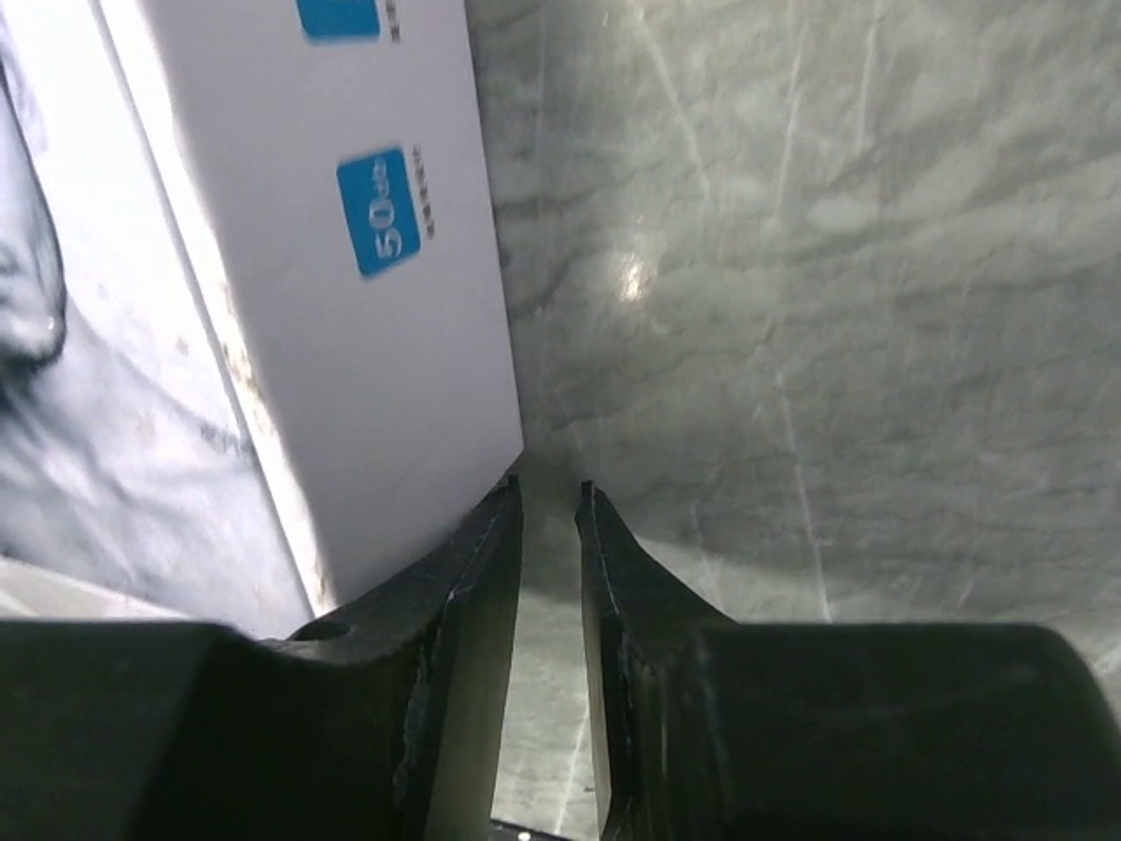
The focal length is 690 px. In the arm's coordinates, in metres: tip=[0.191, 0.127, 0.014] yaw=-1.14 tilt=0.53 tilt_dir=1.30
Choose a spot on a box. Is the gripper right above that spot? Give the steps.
Box: at (267, 410)
Going straight down, the gripper lands at: (560, 489)
Error right in the picture ~ -0.008 m
Error up in the picture ~ 0.051 m
Picture right, in the arm's axes = (cos(yaw), sin(yaw)) = (cos(-1.14), sin(-1.14)) = (0.418, -0.909)
Picture up, in the arm's axes = (-sin(yaw), cos(yaw)) = (0.909, 0.418)
Move = error right * picture right + error up * picture up = -0.008 * (0.418, -0.909) + 0.051 * (0.909, 0.418) = (0.043, 0.029) m
New position = tip + move = (0.191, 0.127) + (0.043, 0.029) = (0.234, 0.156) m
Length of the move = sqrt(0.043**2 + 0.029**2) = 0.052 m
Lined up (within 0.02 m)? 0.052 >= 0.02, so no
